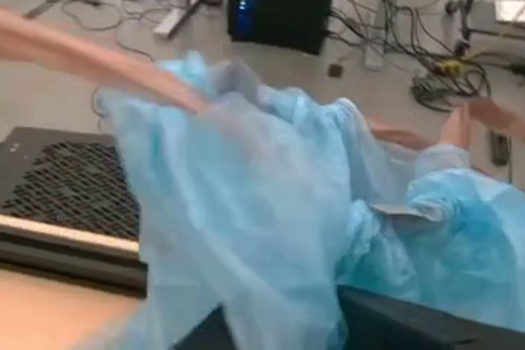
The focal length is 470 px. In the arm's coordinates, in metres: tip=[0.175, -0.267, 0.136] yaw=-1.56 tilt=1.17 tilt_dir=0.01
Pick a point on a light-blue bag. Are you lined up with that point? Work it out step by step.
Light-blue bag: pixel (290, 212)
Where the gripper would land if lowered vertically: (290, 302)
Error right in the image ~ -0.002 m
Error up in the image ~ 0.004 m
Image right, in the arm's axes = (cos(yaw), sin(yaw)) = (cos(-1.56), sin(-1.56)) = (0.011, -1.000)
Image up, in the arm's axes = (-sin(yaw), cos(yaw)) = (1.000, 0.011)
Move = error right * image right + error up * image up = -0.002 * (0.011, -1.000) + 0.004 * (1.000, 0.011) = (0.004, 0.002) m
Target = tip + move = (0.175, -0.267) + (0.004, 0.002) = (0.179, -0.265) m
Length of the move = sqrt(0.004**2 + 0.002**2) = 0.004 m
Lined up (within 0.02 m)? 0.004 < 0.02, so yes
